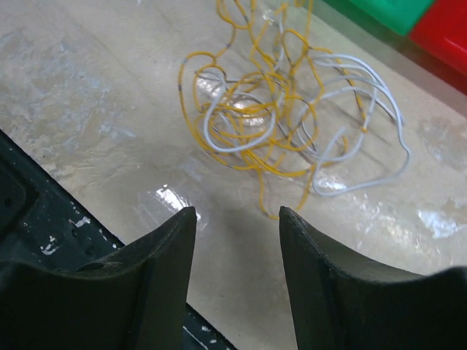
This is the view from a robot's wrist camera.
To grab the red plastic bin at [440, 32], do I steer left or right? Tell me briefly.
right
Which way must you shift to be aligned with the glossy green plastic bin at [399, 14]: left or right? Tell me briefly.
right
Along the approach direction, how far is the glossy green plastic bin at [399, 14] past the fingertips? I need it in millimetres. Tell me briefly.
It's 88 mm.
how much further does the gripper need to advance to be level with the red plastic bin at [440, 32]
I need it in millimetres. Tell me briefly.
75 mm more.
